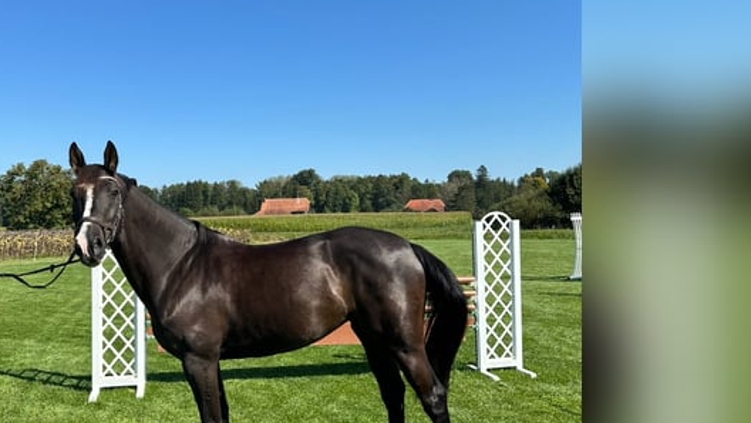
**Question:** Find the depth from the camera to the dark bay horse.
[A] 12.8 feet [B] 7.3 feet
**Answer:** [A]

